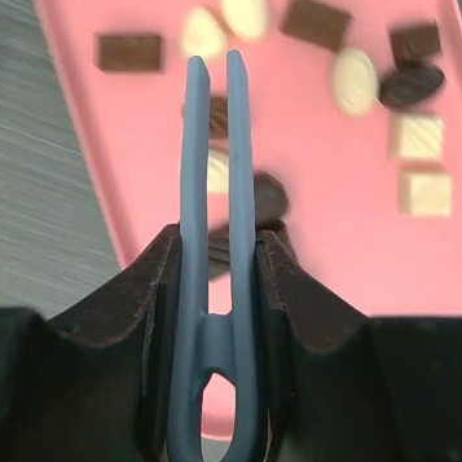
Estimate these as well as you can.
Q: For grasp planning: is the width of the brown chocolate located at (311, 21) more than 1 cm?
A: Yes
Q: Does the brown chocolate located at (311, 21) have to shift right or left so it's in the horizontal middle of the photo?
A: Left
